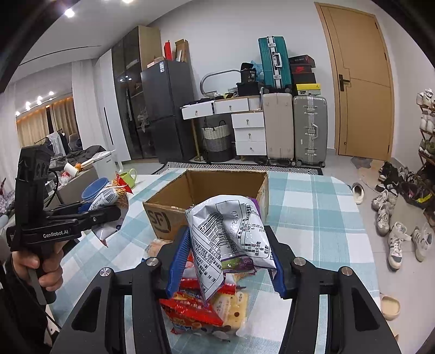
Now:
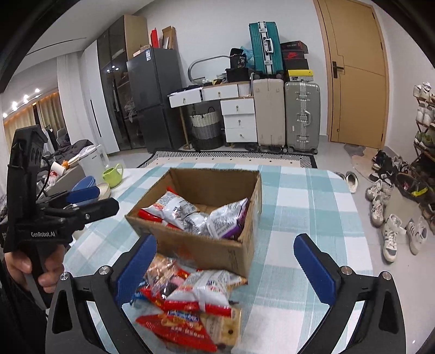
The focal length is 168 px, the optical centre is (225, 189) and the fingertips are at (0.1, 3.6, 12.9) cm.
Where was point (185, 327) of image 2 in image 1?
[194, 302]
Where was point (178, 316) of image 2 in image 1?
[187, 294]
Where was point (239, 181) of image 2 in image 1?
[248, 180]
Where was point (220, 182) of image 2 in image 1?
[231, 182]
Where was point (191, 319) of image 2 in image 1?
[199, 298]
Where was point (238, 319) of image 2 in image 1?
[245, 303]
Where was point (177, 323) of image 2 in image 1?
[186, 298]
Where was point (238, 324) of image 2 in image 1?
[244, 308]
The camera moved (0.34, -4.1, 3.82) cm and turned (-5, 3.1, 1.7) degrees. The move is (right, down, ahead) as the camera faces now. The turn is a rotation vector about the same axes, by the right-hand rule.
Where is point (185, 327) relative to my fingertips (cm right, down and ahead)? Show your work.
Same point in image 1: (194, 302)
Lens distortion: too large to triangulate
Depth by eye ≈ 15.6 cm
Right of the camera ≈ -5.1 cm
Down from the camera ≈ 17.7 cm
From the fingertips = (right, down, depth) − fingertips = (-5.1, 17.7, 15.6) − (0.1, 3.6, 12.9) = (-5.2, 14.1, 2.7) cm
Between the fingers? no
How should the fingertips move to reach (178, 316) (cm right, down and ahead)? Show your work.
Same point in image 1: (187, 294)
Lens distortion: too large to triangulate
Depth by eye ≈ 17.6 cm
Right of the camera ≈ -6.5 cm
Down from the camera ≈ 17.7 cm
From the fingertips = (right, down, depth) − fingertips = (-6.5, 17.7, 17.6) − (0.1, 3.6, 12.9) = (-6.6, 14.1, 4.7) cm
Between the fingers? no
